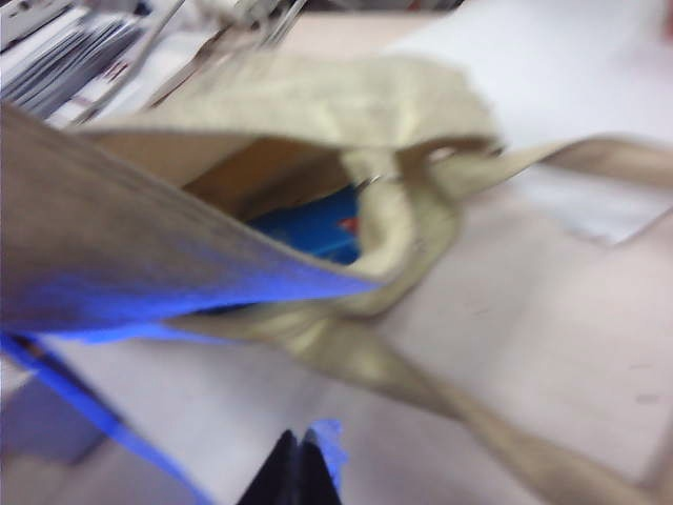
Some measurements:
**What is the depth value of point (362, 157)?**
about 9.0 inches

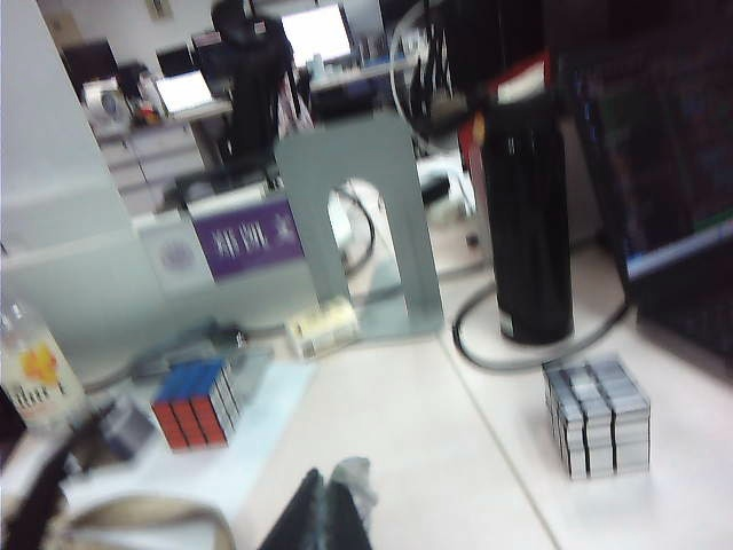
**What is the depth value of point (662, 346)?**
about 19.3 inches

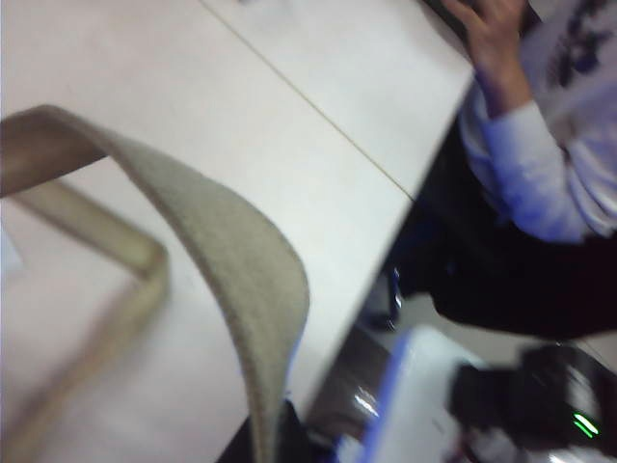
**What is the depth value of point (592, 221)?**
about 24.9 inches

